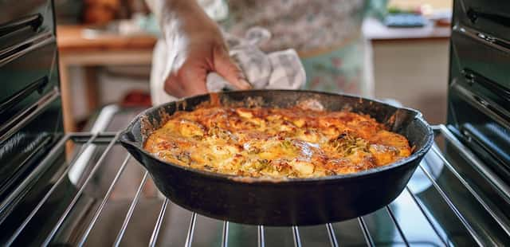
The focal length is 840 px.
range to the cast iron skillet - 28 in
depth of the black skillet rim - 27 in
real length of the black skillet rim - 11 in
